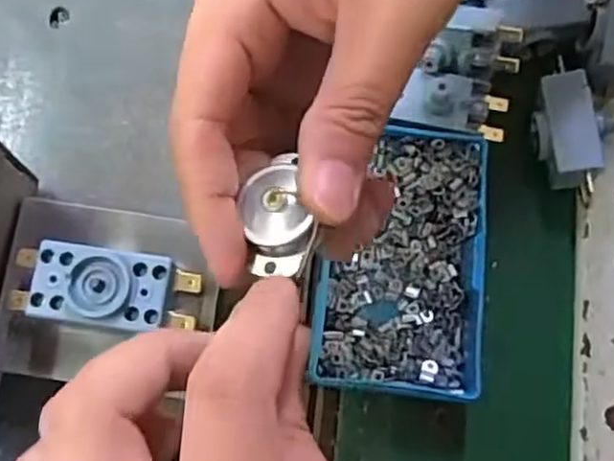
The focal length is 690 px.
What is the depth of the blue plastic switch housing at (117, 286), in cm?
24.7
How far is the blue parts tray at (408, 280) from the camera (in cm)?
30.6
